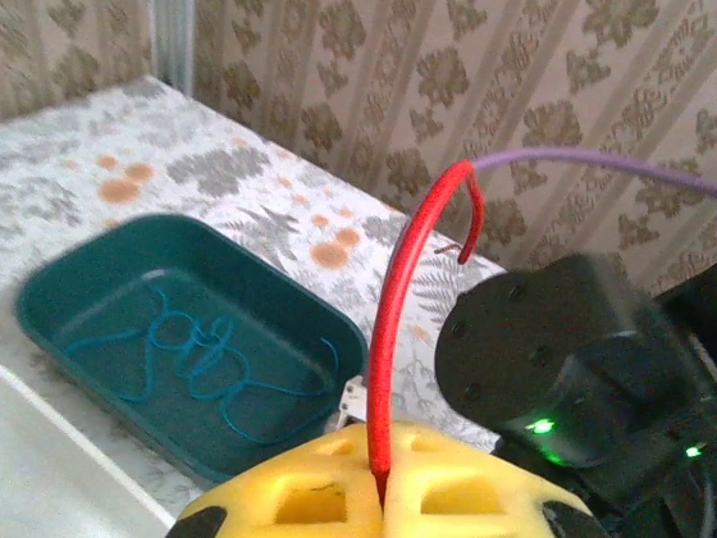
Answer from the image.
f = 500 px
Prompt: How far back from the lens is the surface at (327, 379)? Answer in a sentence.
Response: The picture puts the surface at (327, 379) at a depth of 0.433 m.

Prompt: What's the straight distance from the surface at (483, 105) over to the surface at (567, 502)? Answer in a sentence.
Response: The straight-line distance between the surface at (483, 105) and the surface at (567, 502) is 0.570 m.

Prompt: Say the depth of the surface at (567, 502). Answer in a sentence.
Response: The surface at (567, 502) has a depth from the camera of 0.063 m.

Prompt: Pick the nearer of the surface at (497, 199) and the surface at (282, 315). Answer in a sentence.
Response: Out of the surface at (497, 199) and the surface at (282, 315), closest to the camera is the surface at (282, 315).

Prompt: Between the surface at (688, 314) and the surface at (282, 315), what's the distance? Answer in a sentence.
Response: distance from the surface at (688, 314) to the surface at (282, 315) is roughly 0.315 m

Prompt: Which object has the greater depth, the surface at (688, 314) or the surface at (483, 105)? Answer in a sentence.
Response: Between the surface at (688, 314) and the surface at (483, 105), the greater distance from the camera belongs to the surface at (483, 105).

